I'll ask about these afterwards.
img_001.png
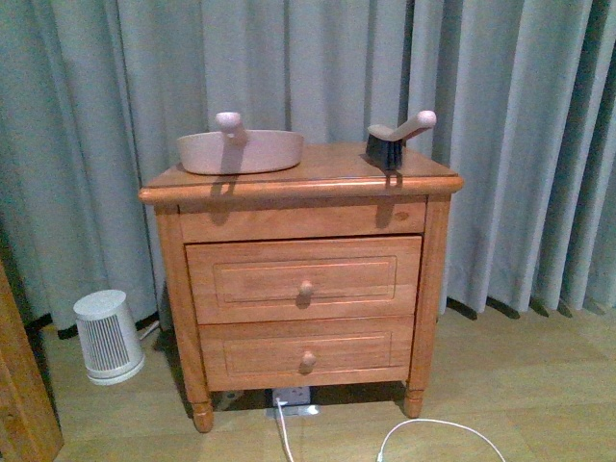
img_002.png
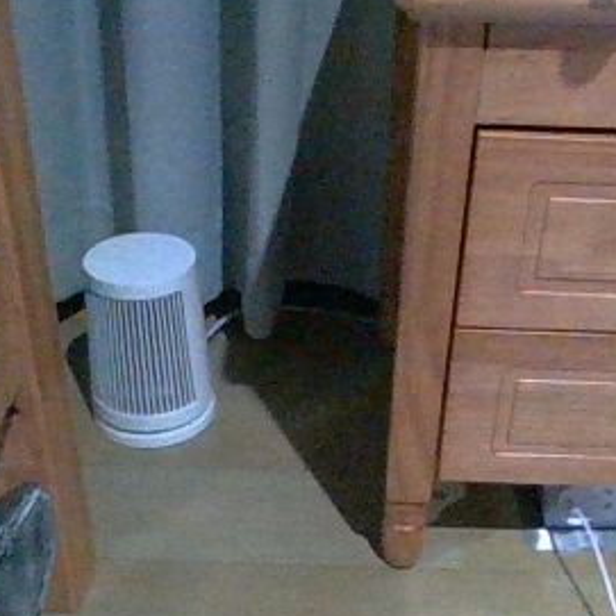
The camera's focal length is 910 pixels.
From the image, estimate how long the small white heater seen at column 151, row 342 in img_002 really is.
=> 22.3 centimeters.
